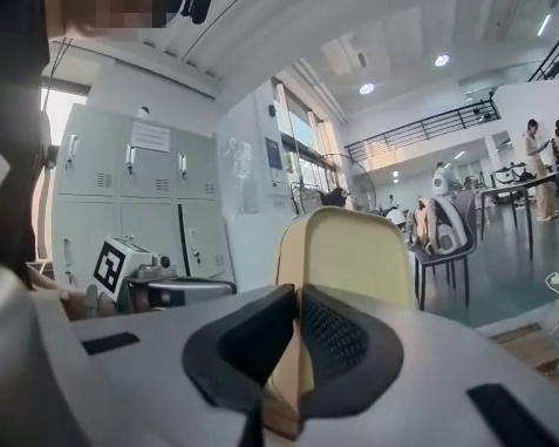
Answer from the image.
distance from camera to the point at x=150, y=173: 81 cm
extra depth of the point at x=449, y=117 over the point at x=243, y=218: 212 cm
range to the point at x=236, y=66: 144 cm
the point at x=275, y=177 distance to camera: 235 cm
